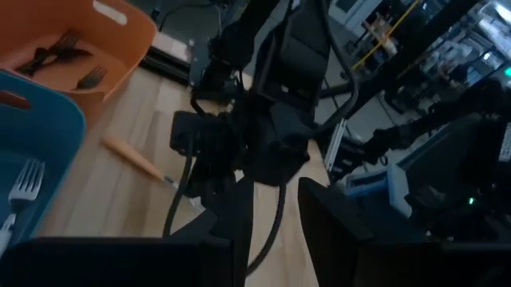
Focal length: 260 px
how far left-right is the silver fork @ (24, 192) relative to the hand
My estimate is 28.4 cm left.
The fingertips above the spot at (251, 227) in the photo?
Yes.
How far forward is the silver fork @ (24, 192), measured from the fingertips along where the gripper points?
Around 16.5 cm forward.
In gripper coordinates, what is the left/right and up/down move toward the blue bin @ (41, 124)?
Move 26.1 cm left and 2.3 cm down.
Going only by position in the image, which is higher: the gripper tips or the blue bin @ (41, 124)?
In the image, the blue bin @ (41, 124) appears higher than the gripper tips.
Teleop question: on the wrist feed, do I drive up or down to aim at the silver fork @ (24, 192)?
Down, in the camera frame.
